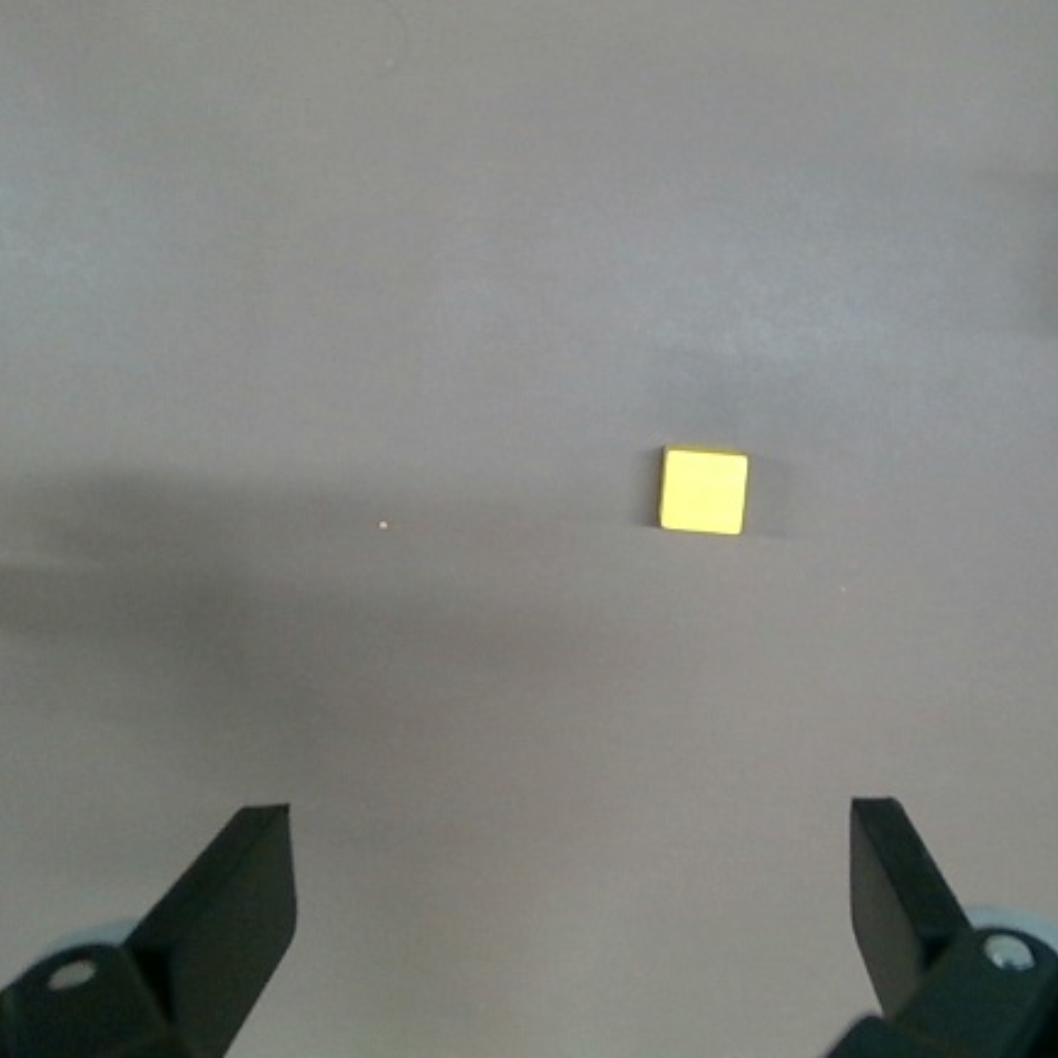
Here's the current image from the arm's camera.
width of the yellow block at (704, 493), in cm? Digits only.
5.4
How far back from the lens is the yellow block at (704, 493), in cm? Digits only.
58.7
